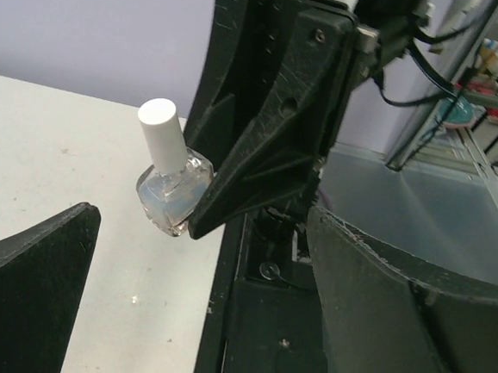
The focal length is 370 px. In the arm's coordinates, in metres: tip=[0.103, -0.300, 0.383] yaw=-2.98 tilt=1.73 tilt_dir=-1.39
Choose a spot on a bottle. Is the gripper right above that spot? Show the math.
Bottle: pixel (173, 183)
Spot straight below the gripper: below the picture
Error right in the picture: about -0.013 m
Error up in the picture: about 0.022 m
Picture right, in the arm's axes = (cos(yaw), sin(yaw)) = (cos(-2.98), sin(-2.98)) = (-0.987, -0.161)
Picture up, in the arm's axes = (-sin(yaw), cos(yaw)) = (0.161, -0.987)
Move = error right * picture right + error up * picture up = -0.013 * (-0.987, -0.161) + 0.022 * (0.161, -0.987) = (0.016, -0.020) m
New position = tip + move = (0.103, -0.300) + (0.016, -0.020) = (0.119, -0.320) m
Length of the move = sqrt(0.016^2 + (-0.020)^2) = 0.026 m
Lined up (within 0.02 m)? 0.026 >= 0.02, so no
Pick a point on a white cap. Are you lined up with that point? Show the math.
White cap: pixel (158, 119)
Spot straight below the gripper: below the picture
Error right in the picture: about -0.021 m
Error up in the picture: about 0.021 m
Picture right, in the arm's axes = (cos(yaw), sin(yaw)) = (cos(-2.98), sin(-2.98)) = (-0.987, -0.161)
Picture up, in the arm's axes = (-sin(yaw), cos(yaw)) = (0.161, -0.987)
Move = error right * picture right + error up * picture up = -0.021 * (-0.987, -0.161) + 0.021 * (0.161, -0.987) = (0.024, -0.017) m
New position = tip + move = (0.103, -0.300) + (0.024, -0.017) = (0.127, -0.317) m
Length of the move = sqrt(0.024^2 + (-0.017)^2) = 0.029 m
Lined up (within 0.02 m)? 0.029 >= 0.02, so no
